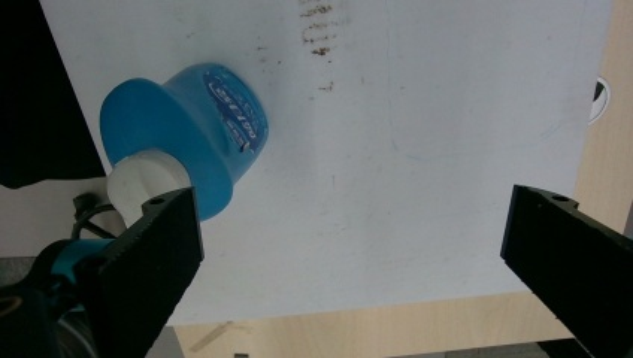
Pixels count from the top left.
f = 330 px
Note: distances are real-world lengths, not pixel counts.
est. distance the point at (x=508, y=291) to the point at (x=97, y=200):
117.4cm
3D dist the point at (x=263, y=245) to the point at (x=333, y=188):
10.6cm
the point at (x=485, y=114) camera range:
32.5cm
